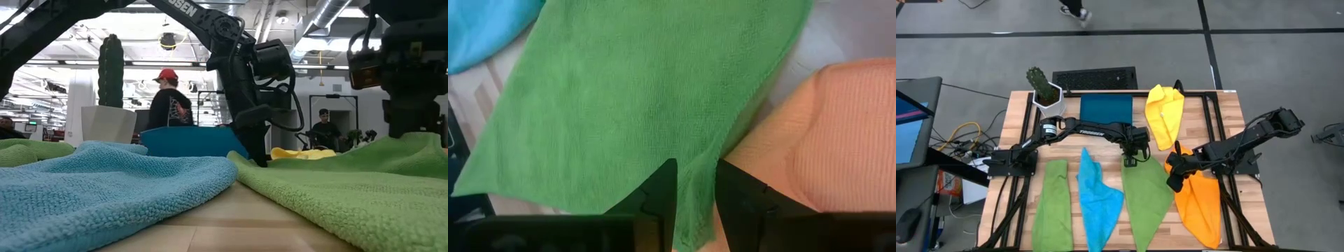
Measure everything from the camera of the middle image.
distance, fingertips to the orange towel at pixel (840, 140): 7 centimetres
